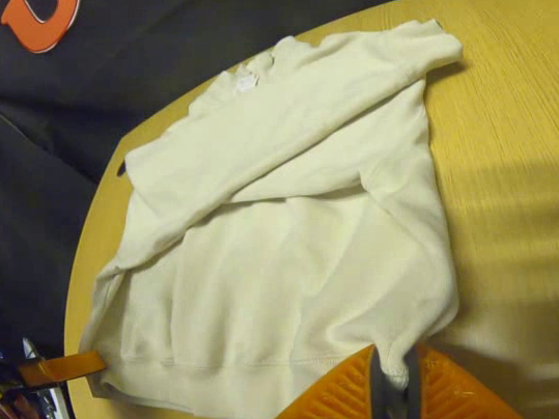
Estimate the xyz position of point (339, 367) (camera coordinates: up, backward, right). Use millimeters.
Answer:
(-72, -118, 19)

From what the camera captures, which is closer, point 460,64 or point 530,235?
point 530,235

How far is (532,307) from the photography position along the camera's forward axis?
129 millimetres

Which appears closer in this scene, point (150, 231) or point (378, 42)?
point (378, 42)

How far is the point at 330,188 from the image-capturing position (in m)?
0.236

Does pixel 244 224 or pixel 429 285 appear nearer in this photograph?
pixel 429 285

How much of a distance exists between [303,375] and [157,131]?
23.61 inches

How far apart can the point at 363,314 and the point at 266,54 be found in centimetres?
45.6

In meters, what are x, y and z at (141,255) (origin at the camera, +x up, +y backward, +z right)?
(-0.055, -0.348, -0.159)

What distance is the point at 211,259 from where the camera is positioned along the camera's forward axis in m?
0.279

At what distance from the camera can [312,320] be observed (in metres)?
0.189

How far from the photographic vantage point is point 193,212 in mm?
306

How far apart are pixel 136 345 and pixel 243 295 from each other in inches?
6.62

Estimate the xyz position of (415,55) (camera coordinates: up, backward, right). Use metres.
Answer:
(0.157, -0.247, 0.109)

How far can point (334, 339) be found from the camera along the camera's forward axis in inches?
6.85

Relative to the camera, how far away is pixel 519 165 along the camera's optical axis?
0.558 ft

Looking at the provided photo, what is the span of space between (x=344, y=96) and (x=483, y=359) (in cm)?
25.7

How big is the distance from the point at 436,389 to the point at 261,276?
16.3 centimetres

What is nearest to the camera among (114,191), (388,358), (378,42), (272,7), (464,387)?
(464,387)

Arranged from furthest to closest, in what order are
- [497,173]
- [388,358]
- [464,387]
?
[497,173]
[388,358]
[464,387]

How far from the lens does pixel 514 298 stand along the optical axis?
138mm

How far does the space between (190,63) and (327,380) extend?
65.8 centimetres

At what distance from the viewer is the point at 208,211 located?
30.1cm
